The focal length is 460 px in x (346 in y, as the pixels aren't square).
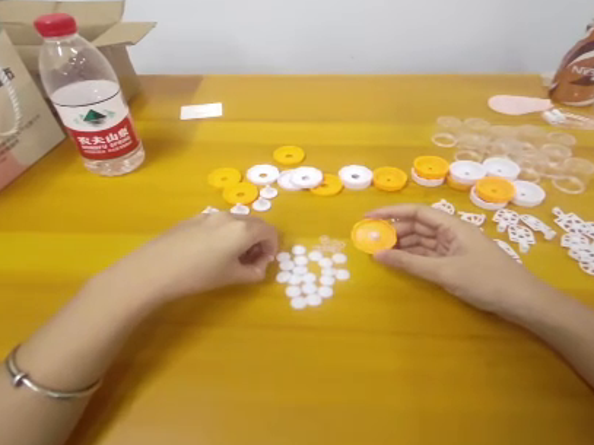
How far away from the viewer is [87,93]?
0.412 m

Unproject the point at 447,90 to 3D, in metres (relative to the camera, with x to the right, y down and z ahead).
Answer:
(0.220, -0.249, 0.633)

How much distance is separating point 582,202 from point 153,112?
0.509 metres

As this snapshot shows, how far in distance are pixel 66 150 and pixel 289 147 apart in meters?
0.265

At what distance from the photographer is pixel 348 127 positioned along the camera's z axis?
56.0 centimetres

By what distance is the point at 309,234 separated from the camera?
438 mm

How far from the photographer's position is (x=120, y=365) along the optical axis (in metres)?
0.369

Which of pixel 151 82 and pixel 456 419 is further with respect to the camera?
pixel 151 82

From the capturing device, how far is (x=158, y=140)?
1.786 ft

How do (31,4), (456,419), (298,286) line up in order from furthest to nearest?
(31,4) → (298,286) → (456,419)

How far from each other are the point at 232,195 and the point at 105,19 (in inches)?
14.37

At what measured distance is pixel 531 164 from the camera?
47.6cm

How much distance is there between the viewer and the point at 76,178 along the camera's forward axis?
50.1cm

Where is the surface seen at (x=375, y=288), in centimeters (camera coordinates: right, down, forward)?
(5.9, 6.1, 39.5)

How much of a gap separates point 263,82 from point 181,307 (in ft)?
1.402

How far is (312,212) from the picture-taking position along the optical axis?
0.457 meters

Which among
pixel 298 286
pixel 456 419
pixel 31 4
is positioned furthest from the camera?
pixel 31 4

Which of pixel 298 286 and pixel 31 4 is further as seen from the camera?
pixel 31 4

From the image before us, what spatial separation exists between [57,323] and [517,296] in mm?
279

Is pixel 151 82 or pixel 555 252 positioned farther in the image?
pixel 151 82

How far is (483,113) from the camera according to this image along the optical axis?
0.591m

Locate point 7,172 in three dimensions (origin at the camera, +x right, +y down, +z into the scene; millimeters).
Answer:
(-308, -70, 488)

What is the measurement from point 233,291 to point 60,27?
1.064ft
